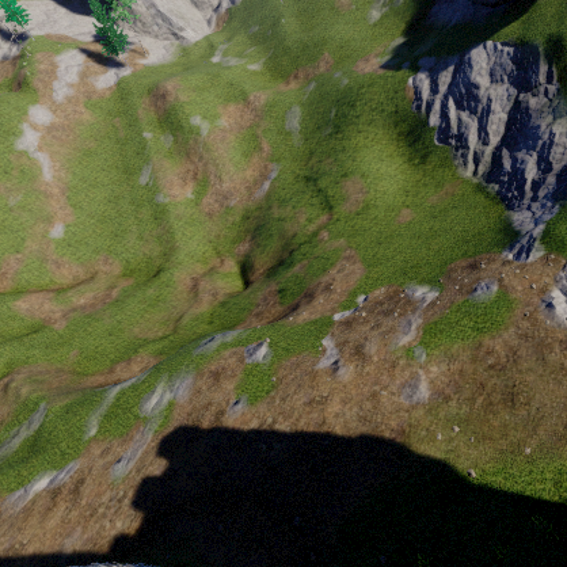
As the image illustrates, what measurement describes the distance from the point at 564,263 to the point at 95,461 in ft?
90.3

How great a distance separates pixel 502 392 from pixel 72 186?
50.9 meters

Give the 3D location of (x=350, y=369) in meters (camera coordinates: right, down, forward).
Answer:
(3.52, 4.34, 23.12)

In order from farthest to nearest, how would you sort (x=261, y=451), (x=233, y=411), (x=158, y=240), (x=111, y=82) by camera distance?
(x=111, y=82) > (x=158, y=240) > (x=233, y=411) > (x=261, y=451)

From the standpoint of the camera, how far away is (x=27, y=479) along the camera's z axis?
88.6 feet

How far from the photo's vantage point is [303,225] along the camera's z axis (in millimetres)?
39771

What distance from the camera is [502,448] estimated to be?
17.3 m

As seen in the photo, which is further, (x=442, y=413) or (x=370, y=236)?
(x=370, y=236)

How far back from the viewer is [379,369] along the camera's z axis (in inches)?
881

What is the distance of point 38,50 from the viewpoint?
60.6m

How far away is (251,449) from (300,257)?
723 inches

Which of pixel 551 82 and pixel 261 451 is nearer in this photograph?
pixel 261 451

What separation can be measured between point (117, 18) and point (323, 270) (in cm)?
5223

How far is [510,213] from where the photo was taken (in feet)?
93.9

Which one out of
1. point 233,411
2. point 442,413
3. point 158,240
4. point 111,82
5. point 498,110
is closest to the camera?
point 442,413

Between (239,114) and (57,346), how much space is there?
32741 mm

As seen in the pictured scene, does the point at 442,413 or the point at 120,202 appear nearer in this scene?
the point at 442,413

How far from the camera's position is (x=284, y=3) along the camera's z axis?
5966 cm

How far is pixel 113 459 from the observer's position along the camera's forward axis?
25.6 meters

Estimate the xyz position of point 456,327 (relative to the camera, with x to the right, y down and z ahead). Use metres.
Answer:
(8.85, 2.15, 22.20)

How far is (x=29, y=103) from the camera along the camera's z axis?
5585 centimetres

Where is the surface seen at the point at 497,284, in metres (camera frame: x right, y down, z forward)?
(11.61, -0.04, 23.21)

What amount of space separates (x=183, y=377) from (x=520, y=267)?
20.6 meters
